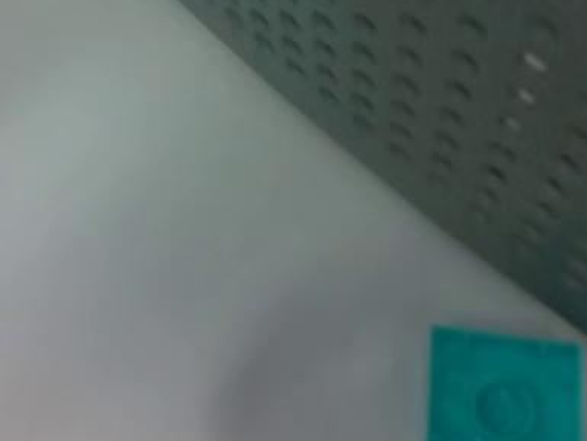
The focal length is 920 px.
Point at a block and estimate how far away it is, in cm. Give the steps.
Pixel: (503, 403)
Opposite edges: (428, 401), (583, 407)
Span in the image = sqrt((583 - 428)^2 + (407 - 401)^2) = 155 px
True span ≈ 3.1 cm
Depth = focal length * true span / span in the image = 920 * 3.1 / 155 = 18.4 cm
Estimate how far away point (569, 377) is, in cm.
19.7
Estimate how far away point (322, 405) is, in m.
0.213
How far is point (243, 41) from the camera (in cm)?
22.8
